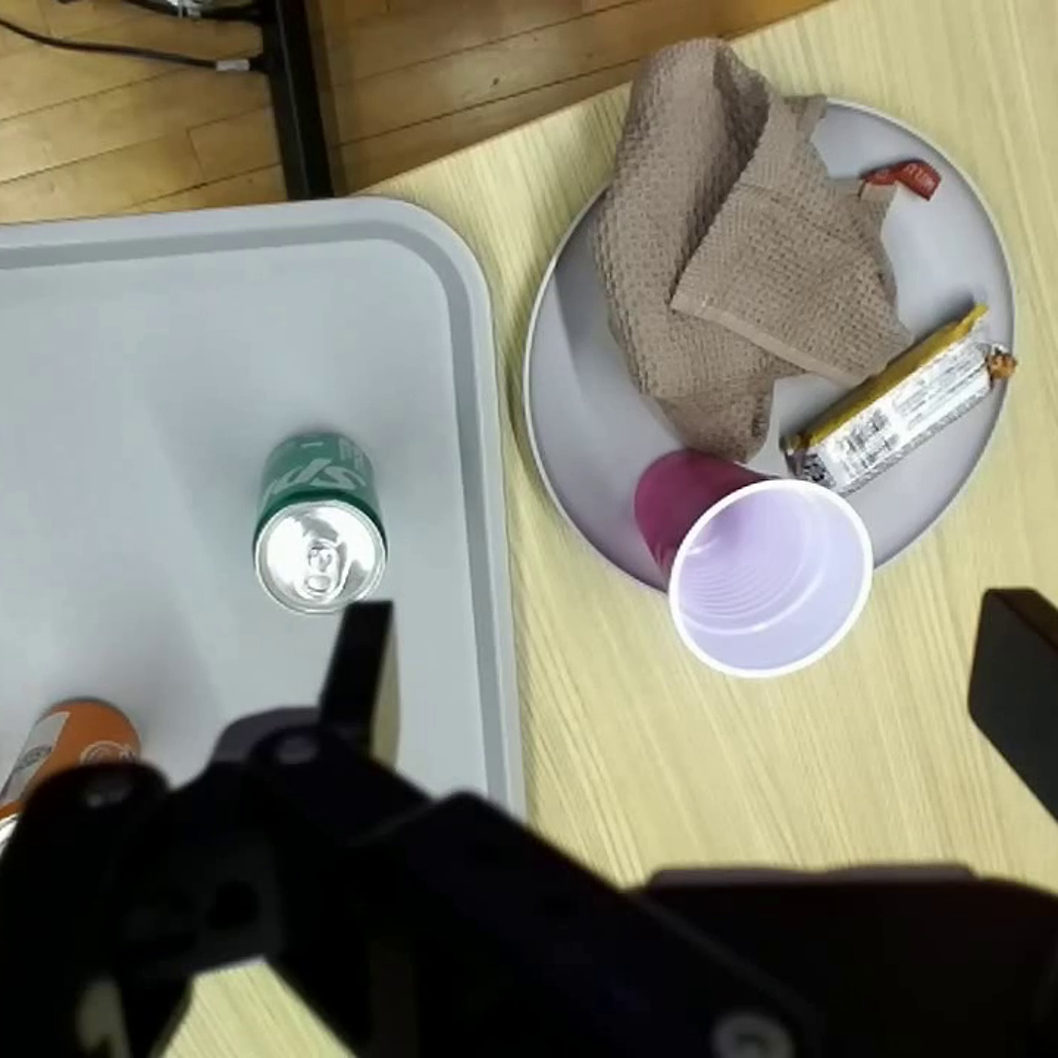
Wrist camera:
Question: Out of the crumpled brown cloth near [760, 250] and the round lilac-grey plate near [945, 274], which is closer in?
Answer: The crumpled brown cloth is the nearer one.

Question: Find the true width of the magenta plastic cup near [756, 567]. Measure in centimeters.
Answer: I'd say 10 cm.

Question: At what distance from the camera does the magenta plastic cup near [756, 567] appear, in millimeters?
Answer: About 540 mm from the camera.

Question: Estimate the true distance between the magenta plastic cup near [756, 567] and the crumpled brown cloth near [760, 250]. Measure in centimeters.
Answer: About 16 cm apart.

